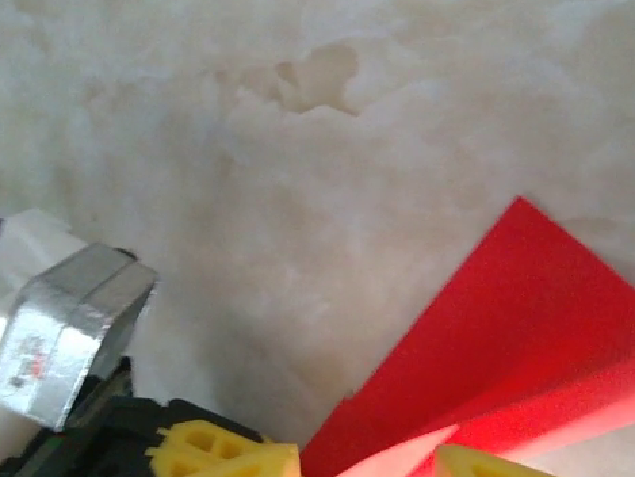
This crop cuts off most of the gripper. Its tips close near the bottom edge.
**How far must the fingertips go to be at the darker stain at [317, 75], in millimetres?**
The gap is 162 millimetres.

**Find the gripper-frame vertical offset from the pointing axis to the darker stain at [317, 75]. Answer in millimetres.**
You'd move 50 millimetres up.

